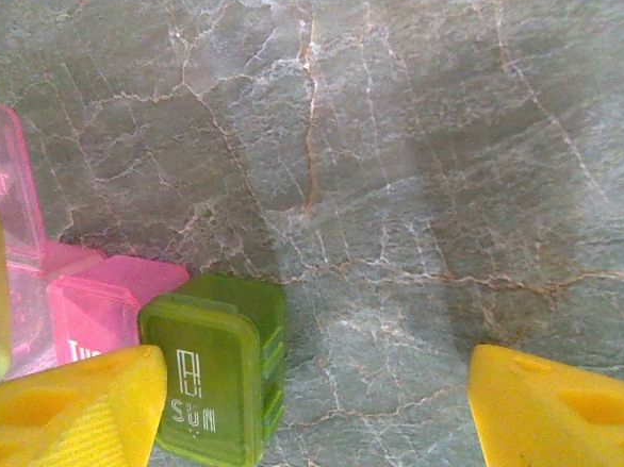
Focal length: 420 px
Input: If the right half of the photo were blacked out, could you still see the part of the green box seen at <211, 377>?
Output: yes
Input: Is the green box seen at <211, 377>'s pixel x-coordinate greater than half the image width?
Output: no
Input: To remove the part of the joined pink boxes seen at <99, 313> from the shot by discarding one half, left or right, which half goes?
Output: left
